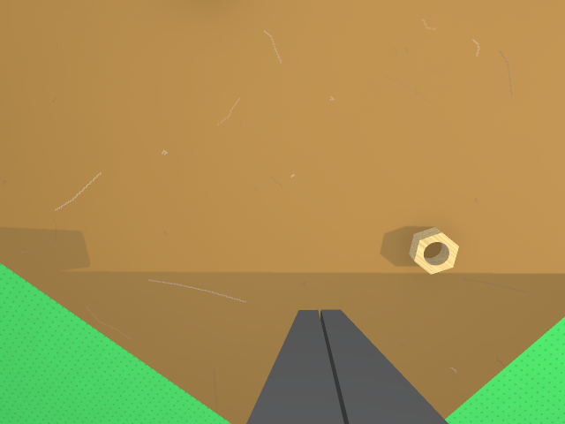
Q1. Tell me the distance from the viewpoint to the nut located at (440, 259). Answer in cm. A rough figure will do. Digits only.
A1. 15

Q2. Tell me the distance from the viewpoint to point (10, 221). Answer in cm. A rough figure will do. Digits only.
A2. 17

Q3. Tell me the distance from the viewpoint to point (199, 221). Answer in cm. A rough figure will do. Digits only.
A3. 16

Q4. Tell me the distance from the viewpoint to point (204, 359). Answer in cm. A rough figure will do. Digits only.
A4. 18

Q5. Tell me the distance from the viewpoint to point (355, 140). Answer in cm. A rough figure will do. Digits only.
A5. 15

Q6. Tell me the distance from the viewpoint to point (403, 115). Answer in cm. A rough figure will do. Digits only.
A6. 14

